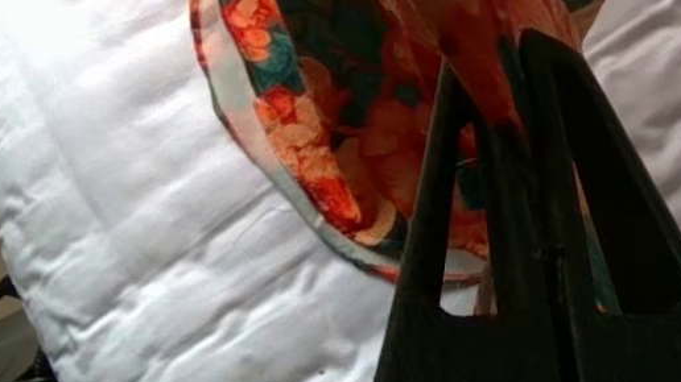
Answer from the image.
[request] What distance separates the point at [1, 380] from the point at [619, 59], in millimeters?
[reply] 836 millimeters
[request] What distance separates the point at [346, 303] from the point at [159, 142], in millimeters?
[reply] 205 millimeters
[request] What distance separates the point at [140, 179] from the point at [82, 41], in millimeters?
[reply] 144 millimeters
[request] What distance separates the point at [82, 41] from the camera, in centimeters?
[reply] 74.5 centimeters
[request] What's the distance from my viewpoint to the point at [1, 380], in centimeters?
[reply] 108.4 centimeters
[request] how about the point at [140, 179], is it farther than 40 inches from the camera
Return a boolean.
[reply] false
